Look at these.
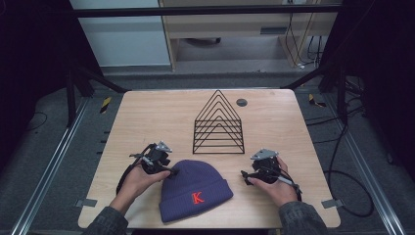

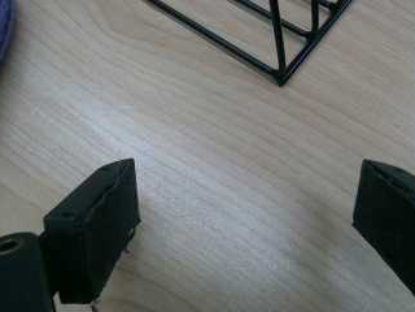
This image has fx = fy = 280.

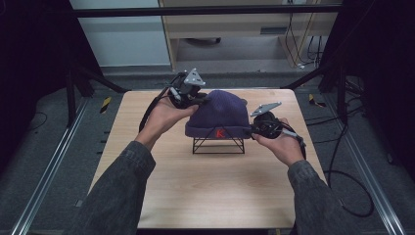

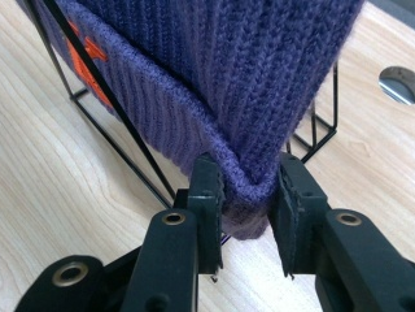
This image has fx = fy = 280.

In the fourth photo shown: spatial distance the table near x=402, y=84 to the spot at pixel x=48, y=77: 354 mm
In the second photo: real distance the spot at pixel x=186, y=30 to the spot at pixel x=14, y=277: 132 mm
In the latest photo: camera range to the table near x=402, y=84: 278 mm
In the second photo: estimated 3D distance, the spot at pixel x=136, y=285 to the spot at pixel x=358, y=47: 157 mm
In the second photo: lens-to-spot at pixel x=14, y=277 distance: 52 mm
